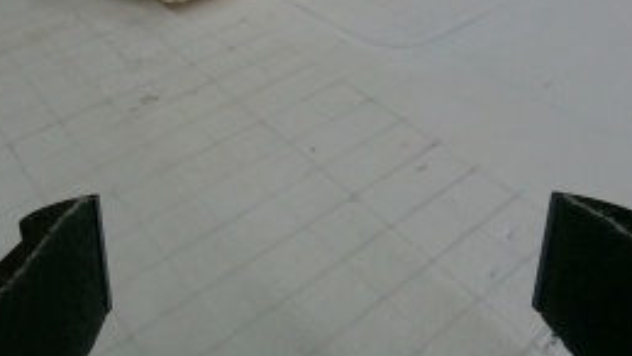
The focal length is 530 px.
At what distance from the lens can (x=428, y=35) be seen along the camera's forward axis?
0.287 metres

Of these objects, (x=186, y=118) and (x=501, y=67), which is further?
(x=501, y=67)

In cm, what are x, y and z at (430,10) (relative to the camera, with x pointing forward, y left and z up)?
(30.7, -6.3, 9.3)

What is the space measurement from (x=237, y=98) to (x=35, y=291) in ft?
0.596

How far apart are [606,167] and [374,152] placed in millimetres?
90

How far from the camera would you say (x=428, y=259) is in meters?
0.182

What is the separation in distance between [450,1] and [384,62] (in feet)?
0.251

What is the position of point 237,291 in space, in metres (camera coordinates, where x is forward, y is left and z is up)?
(0.170, 0.026, -0.037)

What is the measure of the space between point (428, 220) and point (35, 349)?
14.9 cm

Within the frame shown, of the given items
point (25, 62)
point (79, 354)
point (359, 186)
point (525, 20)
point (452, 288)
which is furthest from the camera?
point (525, 20)

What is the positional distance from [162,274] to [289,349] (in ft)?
0.166

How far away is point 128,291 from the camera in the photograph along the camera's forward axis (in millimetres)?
168

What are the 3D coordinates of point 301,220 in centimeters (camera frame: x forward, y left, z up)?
(19.3, 0.6, -1.6)

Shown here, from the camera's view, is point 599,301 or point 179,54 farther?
point 179,54

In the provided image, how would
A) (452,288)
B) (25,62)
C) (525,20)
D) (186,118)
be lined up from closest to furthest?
(452,288)
(186,118)
(25,62)
(525,20)

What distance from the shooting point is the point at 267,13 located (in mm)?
302

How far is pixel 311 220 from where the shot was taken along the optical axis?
0.193m

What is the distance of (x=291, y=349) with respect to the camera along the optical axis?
0.156m

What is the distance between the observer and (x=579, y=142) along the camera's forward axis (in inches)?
9.00

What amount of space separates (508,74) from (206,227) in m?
0.164

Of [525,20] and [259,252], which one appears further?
[525,20]

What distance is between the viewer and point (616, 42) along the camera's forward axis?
0.286m

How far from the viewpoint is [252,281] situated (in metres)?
0.173
